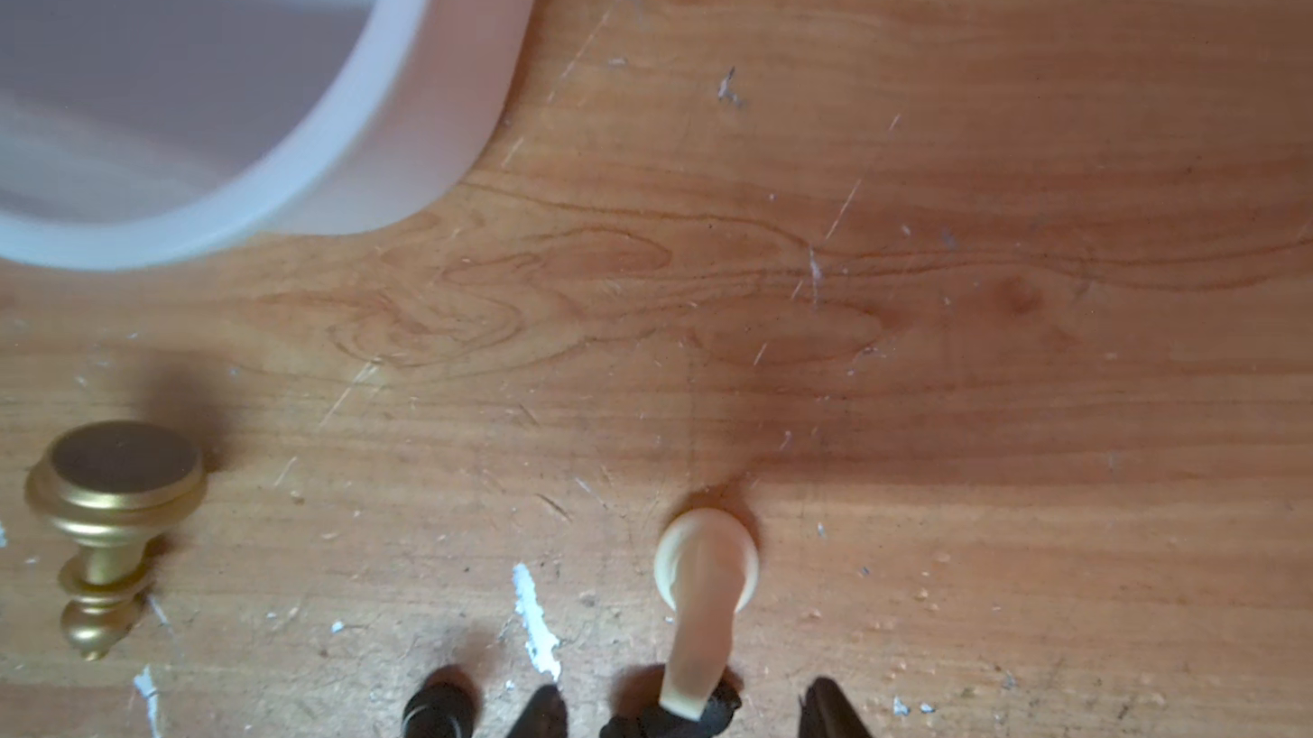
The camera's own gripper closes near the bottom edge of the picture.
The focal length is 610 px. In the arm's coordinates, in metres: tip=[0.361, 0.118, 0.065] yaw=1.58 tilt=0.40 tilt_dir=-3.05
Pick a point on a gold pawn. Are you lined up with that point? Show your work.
Gold pawn: pixel (115, 483)
Spot straight below the gripper: (695, 660)
Error right in the picture ≈ -0.123 m
Error up in the picture ≈ 0.026 m
Picture right, in the arm's axes = (cos(yaw), sin(yaw)) = (cos(1.58), sin(1.58)) = (-0.009, 1.000)
Picture up, in the arm's axes = (-sin(yaw), cos(yaw)) = (-1.000, -0.009)
Move = error right × picture right + error up × picture up = -0.123 × (-0.009, 1.000) + 0.026 × (-1.000, -0.009) = (-0.025, -0.123) m
New position = tip + move = (0.361, 0.118) + (-0.025, -0.123) = (0.336, -0.005) m
Length of the move = √((-0.025)² + (-0.123)²) = 0.126 m
Lined up (within 0.02 m)? 0.126 ≥ 0.02, so no
